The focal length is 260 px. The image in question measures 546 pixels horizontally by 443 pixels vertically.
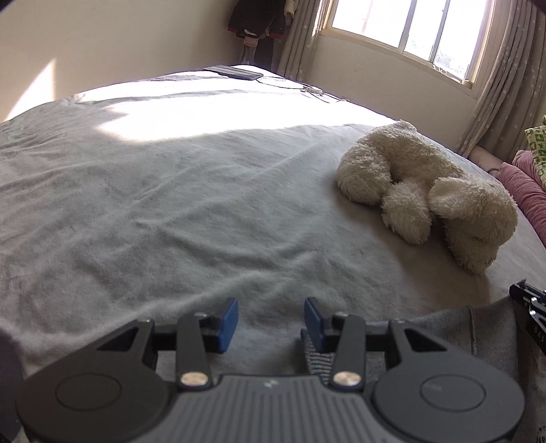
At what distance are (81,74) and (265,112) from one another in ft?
3.774

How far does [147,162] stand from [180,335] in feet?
0.886

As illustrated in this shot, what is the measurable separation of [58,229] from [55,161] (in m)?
0.157

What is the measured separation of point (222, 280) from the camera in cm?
17.9

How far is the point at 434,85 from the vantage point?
1610mm

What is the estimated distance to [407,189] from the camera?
0.286 meters

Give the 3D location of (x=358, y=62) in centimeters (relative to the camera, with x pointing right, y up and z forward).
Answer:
(70.3, 133.8, 179.5)

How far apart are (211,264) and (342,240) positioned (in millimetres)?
128

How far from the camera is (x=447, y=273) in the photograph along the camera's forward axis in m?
0.249

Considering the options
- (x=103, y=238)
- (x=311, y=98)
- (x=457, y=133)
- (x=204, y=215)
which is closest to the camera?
(x=103, y=238)

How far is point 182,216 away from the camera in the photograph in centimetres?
22.2

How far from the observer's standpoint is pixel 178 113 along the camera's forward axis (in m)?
0.461

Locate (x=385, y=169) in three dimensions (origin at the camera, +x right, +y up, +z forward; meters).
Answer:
(0.147, 0.070, 0.315)

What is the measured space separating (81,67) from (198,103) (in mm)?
1028

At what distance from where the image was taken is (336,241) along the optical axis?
24.4cm

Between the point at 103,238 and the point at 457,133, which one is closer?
the point at 103,238

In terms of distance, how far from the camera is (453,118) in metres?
1.629

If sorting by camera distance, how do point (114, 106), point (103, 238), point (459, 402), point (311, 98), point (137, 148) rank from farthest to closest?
point (311, 98) > point (114, 106) > point (137, 148) > point (103, 238) > point (459, 402)

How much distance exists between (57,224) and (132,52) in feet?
4.977

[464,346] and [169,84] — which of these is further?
[169,84]

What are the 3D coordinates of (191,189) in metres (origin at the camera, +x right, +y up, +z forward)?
(-0.083, 0.034, 0.260)

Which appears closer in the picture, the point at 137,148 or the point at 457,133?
the point at 137,148

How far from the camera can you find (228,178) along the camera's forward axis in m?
0.290
